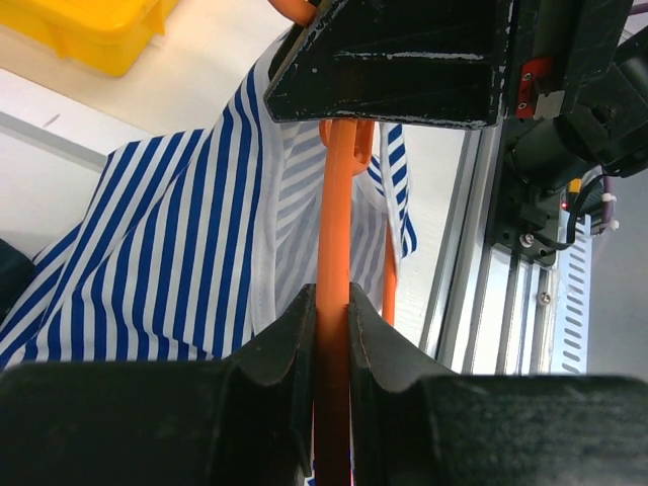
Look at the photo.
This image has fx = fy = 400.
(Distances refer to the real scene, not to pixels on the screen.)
Tell me the distance between the spot at pixel (446, 309) and the spot at pixel (572, 126).
=> roughly 17.5 centimeters
Is the spot at pixel (183, 79) further back in the scene than the spot at pixel (500, 93)? (Y/N)
=> Y.
Estimate how far the spot at pixel (499, 314) lies from the spot at pixel (500, 93) in the physical scene.
=> My estimate is 26.3 centimeters.
What's the range from the camera to the spot at pixel (572, 126)?
=> It's about 30.7 centimeters away.
Tell me if the spot at pixel (178, 42) is beyond 20 centimeters from the camera. (Y/N)
=> Y.
Find the depth of the spot at pixel (499, 314).
=> Roughly 33.6 centimeters from the viewpoint.
The spot at pixel (183, 79) to the spot at pixel (178, 42), how far?
=> Around 3.8 centimeters, point to point.
Depth of the spot at pixel (230, 43) from the viewer?
=> Roughly 34.1 centimeters.
